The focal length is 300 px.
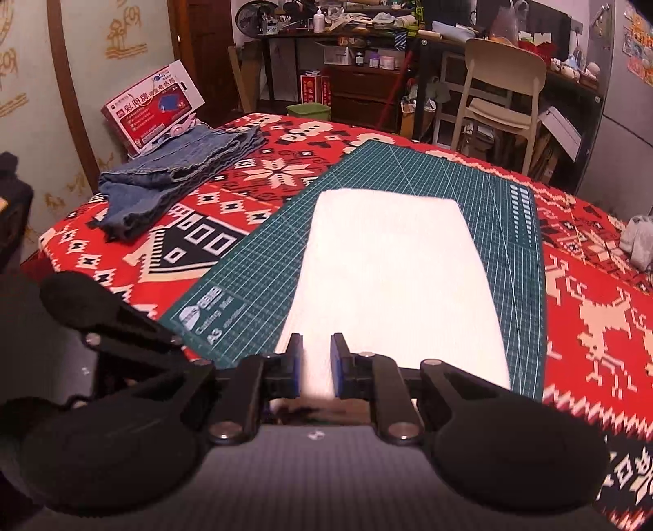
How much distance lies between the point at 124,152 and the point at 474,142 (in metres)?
1.930

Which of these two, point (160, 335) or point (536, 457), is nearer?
point (536, 457)

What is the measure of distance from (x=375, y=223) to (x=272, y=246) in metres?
0.113

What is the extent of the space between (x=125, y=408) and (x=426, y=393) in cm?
8.0

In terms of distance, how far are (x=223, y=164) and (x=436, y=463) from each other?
18.08 inches

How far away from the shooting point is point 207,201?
1.202 feet

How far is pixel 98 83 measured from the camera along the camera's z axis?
1025 mm

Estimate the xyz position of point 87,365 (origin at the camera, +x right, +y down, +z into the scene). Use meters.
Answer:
(-0.103, 0.044, 0.105)

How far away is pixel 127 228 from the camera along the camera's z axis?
0.976 ft

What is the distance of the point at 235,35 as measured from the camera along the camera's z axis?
6.876 ft

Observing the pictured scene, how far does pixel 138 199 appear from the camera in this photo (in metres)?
0.348

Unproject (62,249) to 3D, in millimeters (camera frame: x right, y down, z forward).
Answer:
(-345, -25, 308)

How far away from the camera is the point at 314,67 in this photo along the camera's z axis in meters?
2.006

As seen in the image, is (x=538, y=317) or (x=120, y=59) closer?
(x=538, y=317)

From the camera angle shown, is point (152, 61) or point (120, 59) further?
point (152, 61)

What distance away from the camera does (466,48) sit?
2.752 feet

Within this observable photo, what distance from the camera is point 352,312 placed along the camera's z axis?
0.169 meters
